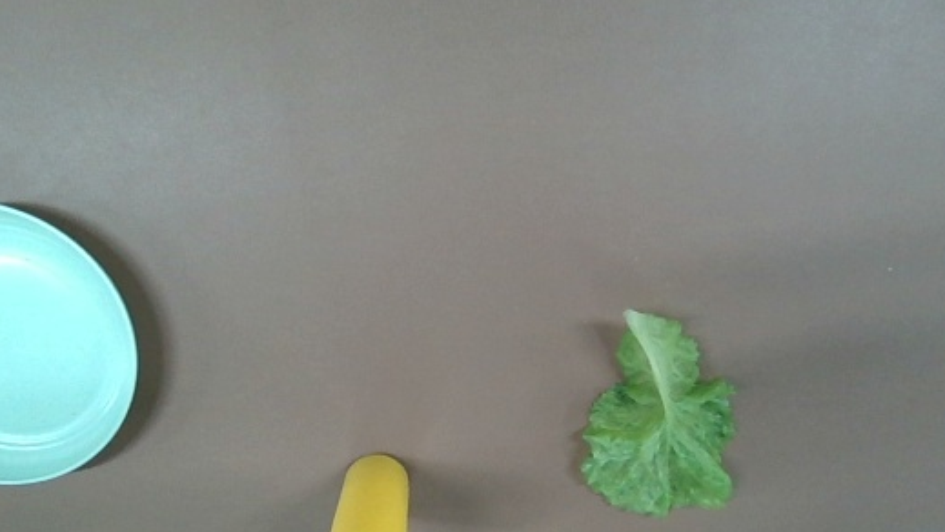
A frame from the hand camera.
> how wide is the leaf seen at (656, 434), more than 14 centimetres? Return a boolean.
False
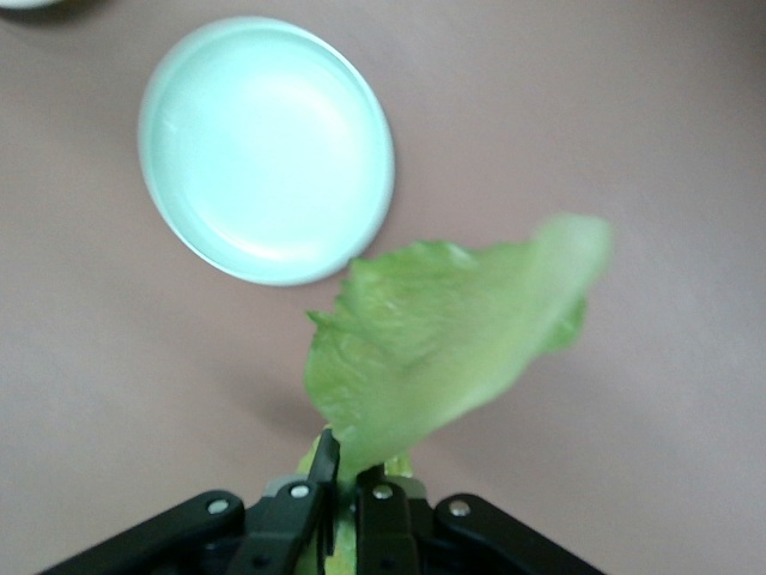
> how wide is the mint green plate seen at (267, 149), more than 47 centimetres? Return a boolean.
False
